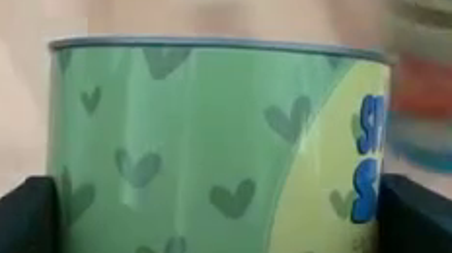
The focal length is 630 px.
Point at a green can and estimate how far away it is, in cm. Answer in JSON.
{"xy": [213, 222], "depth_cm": 8.6}
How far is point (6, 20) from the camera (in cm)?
45.1
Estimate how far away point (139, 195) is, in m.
0.087
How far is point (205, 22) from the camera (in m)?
0.408
